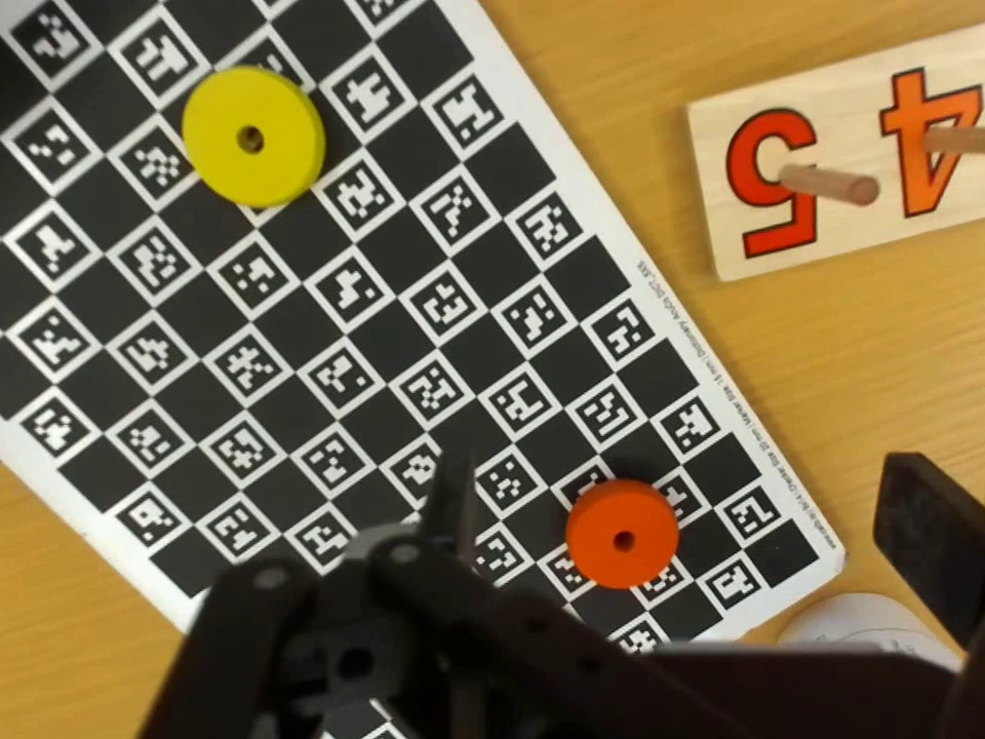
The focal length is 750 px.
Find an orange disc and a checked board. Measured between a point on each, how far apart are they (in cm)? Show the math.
Orange disc: pixel (623, 517), depth ≈ 24.2 cm
Checked board: pixel (359, 338), depth ≈ 23.1 cm
Gap in the image plane ≈ 10.0 cm
Depth gap = 24.2 − 23.1 = 1.1 cm
Distance = √(gap in the image plane² + depth gap²) = √(10.0² + 1.1²) = 10.1 cm
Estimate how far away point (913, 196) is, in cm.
21.9
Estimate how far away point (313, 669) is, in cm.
11.0
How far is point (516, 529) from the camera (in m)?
0.253
